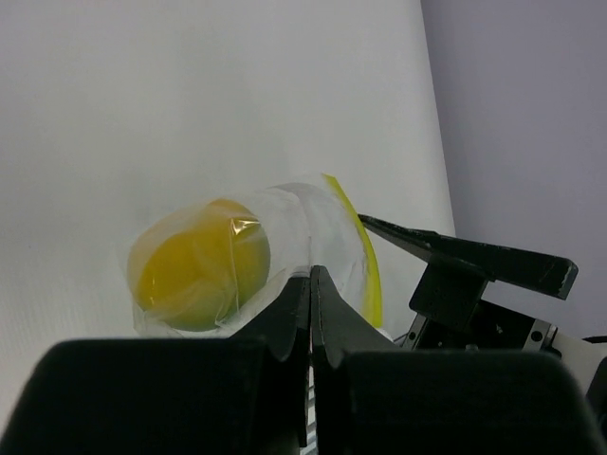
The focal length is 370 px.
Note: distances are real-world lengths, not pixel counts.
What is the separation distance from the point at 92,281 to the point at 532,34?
2.427 ft

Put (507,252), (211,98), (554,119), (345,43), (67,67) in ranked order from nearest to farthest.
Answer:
(507,252) < (67,67) < (211,98) < (345,43) < (554,119)

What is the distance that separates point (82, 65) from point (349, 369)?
1.293 feet

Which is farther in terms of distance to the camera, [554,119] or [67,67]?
[554,119]

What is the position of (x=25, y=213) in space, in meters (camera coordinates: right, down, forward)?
(-0.229, -0.012, 0.296)

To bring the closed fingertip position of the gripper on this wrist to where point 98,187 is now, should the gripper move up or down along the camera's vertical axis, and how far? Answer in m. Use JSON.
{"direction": "up", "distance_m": 0.056}

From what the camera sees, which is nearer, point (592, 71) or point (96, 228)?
point (96, 228)

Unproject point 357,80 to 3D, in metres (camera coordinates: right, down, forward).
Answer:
(0.075, -0.229, 0.570)

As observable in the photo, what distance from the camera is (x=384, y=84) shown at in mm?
614

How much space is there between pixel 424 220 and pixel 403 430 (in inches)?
26.11

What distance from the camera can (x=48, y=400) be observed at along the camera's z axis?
0.102 feet

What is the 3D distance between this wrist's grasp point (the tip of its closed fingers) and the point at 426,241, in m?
0.109

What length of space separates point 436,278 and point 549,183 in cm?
50.2

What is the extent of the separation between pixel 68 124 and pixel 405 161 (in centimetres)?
49.3

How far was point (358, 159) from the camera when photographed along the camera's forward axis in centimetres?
55.8

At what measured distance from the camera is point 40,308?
298mm

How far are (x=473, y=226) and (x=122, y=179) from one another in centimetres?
64.4

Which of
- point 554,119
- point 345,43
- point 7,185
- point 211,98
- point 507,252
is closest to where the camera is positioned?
point 507,252

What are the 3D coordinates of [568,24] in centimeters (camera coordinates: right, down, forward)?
(41.0, -32.2, 57.8)

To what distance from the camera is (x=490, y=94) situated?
0.679 meters

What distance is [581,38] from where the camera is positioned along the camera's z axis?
569mm

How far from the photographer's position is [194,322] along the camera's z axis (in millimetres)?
199

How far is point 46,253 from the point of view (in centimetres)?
30.3

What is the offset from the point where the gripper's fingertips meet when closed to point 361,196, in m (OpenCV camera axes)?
(0.079, -0.066, 0.408)

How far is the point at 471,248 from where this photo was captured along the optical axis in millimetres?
223

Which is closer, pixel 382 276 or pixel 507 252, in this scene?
pixel 507 252

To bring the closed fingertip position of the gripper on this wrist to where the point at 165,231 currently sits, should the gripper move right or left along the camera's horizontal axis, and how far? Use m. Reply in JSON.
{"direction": "left", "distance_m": 0.137}
